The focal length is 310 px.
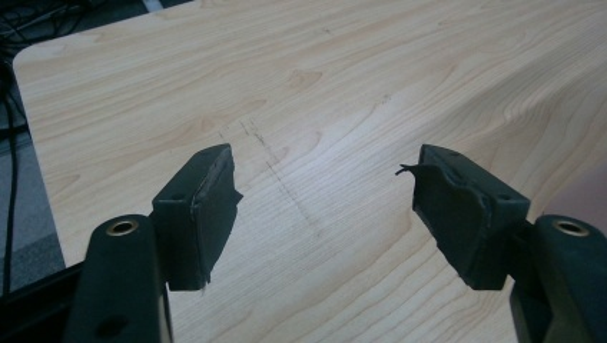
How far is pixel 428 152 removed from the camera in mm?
101

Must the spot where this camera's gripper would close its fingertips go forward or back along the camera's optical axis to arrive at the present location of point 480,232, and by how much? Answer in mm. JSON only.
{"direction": "back", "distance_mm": 37}

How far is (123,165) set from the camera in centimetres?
24.5

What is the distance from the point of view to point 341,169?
0.831 ft

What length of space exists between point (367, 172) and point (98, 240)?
210 mm

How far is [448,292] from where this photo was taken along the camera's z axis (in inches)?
8.11

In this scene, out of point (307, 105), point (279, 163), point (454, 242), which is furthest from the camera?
point (307, 105)

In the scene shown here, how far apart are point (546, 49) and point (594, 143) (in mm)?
136

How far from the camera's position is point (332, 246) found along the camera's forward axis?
219mm

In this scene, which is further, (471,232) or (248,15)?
(248,15)

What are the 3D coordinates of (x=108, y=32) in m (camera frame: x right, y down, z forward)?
(-0.210, -0.150, 0.330)

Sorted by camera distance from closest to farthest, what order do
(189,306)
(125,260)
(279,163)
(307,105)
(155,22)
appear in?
(125,260) < (189,306) < (279,163) < (307,105) < (155,22)

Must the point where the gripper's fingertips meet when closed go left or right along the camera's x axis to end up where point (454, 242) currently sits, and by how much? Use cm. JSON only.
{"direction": "right", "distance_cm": 3.1}

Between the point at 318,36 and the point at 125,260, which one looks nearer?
the point at 125,260

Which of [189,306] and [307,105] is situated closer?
[189,306]

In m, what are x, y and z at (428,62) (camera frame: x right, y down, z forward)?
(0.134, -0.118, 0.331)

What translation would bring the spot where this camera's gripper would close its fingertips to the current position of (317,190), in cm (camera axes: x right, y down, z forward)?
(0.1, 1.3, 13.0)

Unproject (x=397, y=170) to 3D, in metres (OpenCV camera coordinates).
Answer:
(0.077, -0.001, 0.255)

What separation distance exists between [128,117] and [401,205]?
0.793 ft

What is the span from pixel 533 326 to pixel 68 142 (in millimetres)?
312

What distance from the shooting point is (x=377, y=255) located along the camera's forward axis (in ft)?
0.713

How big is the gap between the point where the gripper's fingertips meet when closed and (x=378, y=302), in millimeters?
128

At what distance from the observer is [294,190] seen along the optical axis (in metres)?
0.240

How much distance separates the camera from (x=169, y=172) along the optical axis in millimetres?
243

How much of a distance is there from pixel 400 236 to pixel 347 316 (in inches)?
2.70

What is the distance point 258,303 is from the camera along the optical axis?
0.197m
